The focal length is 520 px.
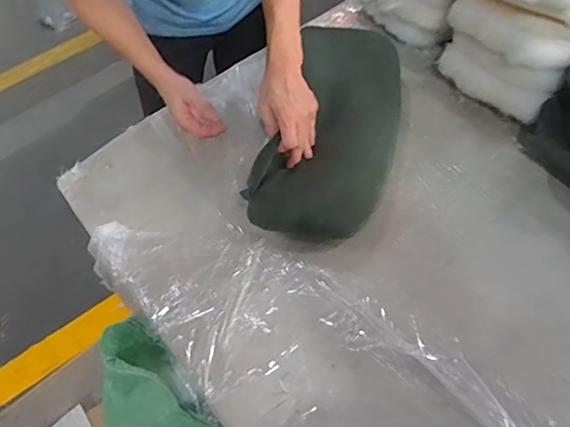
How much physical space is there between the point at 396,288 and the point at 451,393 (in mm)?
165

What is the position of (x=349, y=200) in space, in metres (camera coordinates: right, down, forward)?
(0.107, -0.021, 0.857)

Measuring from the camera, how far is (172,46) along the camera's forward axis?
1383mm

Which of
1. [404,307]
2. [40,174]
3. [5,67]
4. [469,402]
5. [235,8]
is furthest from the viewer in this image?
[5,67]

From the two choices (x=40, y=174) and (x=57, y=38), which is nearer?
(x=40, y=174)

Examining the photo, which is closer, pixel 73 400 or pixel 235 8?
pixel 235 8

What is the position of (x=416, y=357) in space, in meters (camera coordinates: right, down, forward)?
(0.181, 0.198, 0.715)

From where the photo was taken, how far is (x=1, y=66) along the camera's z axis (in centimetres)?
235.4

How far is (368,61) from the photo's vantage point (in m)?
0.937

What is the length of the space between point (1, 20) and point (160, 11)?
1691 millimetres

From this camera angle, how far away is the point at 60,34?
7.815 feet

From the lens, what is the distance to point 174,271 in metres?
0.827

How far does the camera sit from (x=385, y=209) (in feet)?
2.792

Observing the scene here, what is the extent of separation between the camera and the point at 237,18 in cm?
111.9

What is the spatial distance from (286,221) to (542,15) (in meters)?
0.502

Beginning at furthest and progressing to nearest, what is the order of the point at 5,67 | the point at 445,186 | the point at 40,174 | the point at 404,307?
the point at 5,67
the point at 40,174
the point at 445,186
the point at 404,307

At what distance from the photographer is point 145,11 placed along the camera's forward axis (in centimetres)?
110.3

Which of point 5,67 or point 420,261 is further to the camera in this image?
point 5,67

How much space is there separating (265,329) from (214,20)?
67.7 cm

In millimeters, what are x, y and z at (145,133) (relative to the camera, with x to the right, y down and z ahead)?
(-268, -154, 1000)

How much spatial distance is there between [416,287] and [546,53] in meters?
0.437

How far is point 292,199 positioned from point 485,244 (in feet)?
1.016

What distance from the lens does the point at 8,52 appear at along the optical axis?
2.365 meters
